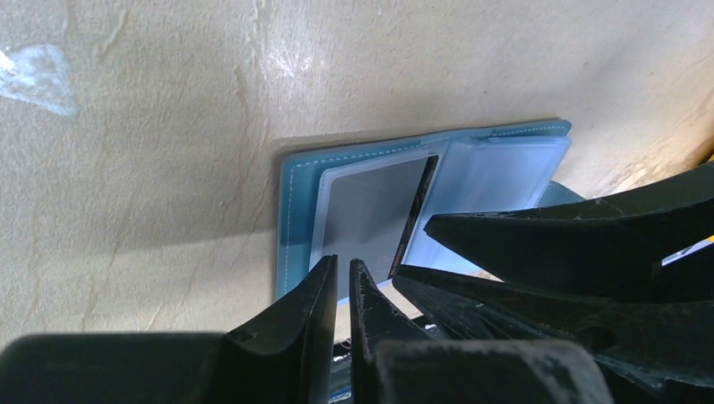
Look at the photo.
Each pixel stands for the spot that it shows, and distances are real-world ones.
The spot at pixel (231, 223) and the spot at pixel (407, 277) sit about 7.4 cm from each other.
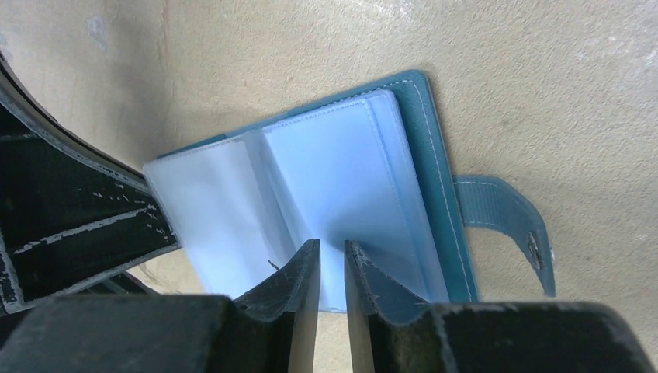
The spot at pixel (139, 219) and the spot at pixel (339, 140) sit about 9.9 cm from each other.
